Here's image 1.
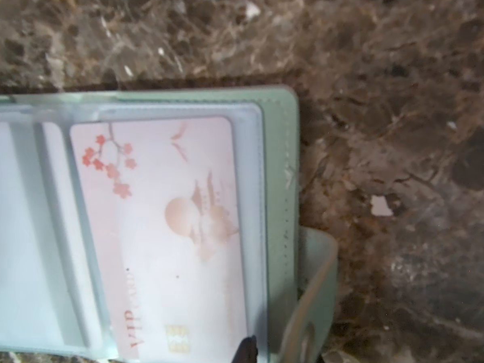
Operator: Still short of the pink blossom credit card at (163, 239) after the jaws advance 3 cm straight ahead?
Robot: no
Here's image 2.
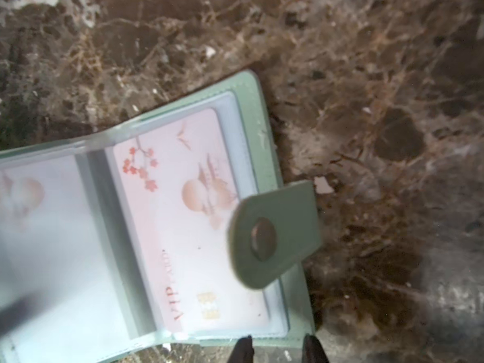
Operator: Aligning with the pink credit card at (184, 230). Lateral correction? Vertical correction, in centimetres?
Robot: Move 3.8 cm to the left and 2.2 cm up.
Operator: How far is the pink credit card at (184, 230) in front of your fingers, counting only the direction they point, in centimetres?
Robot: Approximately 3.8 cm.
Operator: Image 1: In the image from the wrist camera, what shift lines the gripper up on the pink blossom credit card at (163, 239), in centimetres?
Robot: Approximately 3.7 cm to the left and 3.3 cm up.
